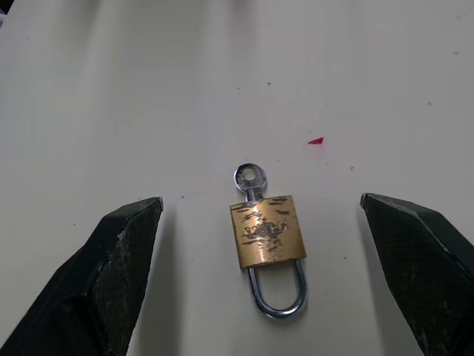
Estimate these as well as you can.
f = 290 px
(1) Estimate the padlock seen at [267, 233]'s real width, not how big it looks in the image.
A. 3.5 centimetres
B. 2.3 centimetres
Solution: B. 2.3 centimetres
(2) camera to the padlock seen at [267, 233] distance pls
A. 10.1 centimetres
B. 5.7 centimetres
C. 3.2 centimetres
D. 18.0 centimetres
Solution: A. 10.1 centimetres
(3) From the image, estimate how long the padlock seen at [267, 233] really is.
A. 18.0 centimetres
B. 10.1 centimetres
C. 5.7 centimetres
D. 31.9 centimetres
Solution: C. 5.7 centimetres
